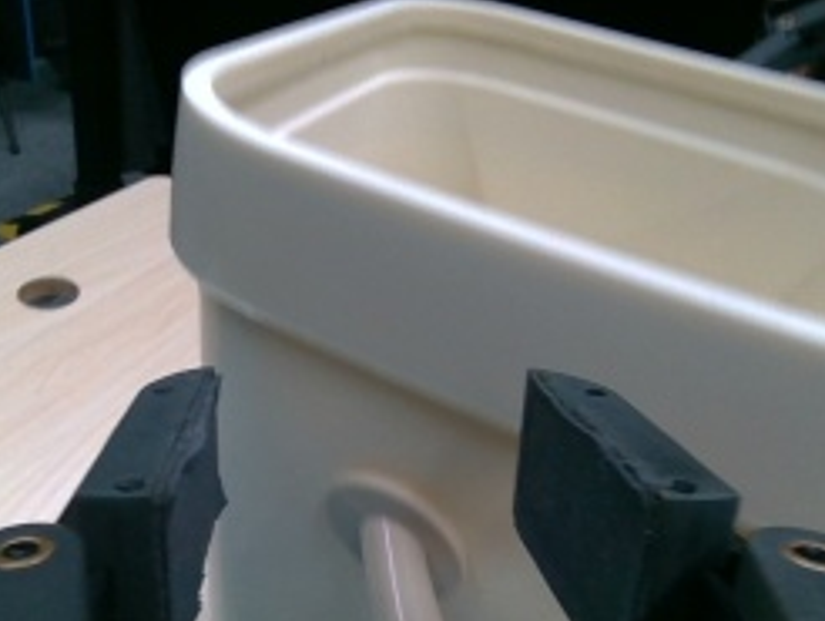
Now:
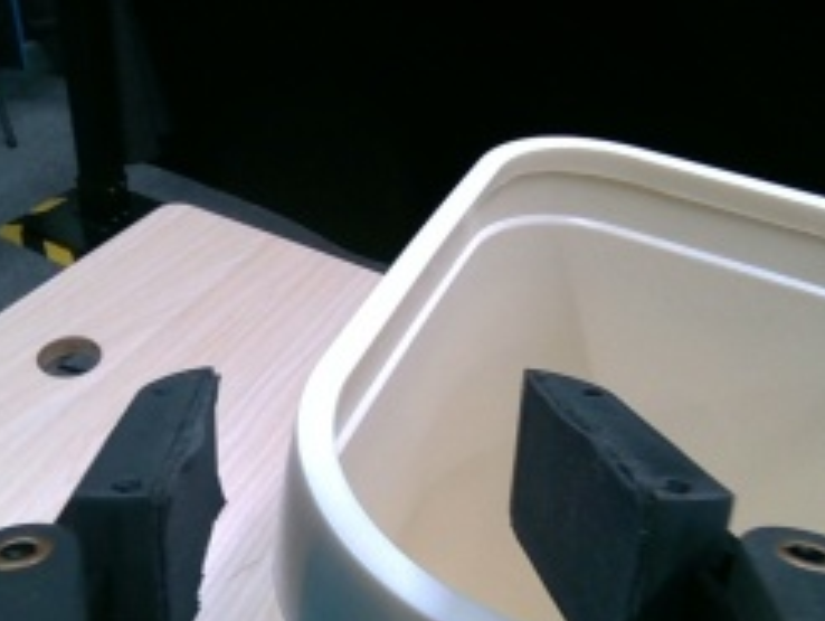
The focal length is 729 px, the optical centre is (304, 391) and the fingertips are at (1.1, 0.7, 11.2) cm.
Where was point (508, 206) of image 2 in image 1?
[400, 59]
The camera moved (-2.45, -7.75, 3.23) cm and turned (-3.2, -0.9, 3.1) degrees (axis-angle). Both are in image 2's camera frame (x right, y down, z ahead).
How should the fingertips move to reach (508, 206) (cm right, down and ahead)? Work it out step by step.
In image 1: (400, 59)
Lens distortion: small
With the camera's turn undone = (400, 59) rotated by (3.2, 0.9, -3.1) degrees = (395, 3)
Disparity in y = 3 − 206 = -203 px
Pixels from centre = 3 − 391 = -388 px
Depth = (focal length × move down − pixels from centre × move ahead) ÷ disparity = (729 × (-7.75) − (-388) × 3.23) ÷ (-203) = (-5649.75 − (-1253.24)) ÷ (-203) = -4396.51 ÷ (-203) = 21.7 cm
Right of the camera = (x − centre x) × depth ÷ focal length = (508 − 304) × 21.7 ÷ 729 = 6.1 cm
Down from the camera = (y − centre y) × depth ÷ focal length = (206 − 391) × 21.7 ÷ 729 = -5.5 cm
From the fingertips = (right, down, depth) − fingertips = (6.1, -5.5, 21.7) − (1.1, 0.7, 11.2) = (5.0, -6.2, 10.5) cm
If I closed now, would that point be between the fingertips? no
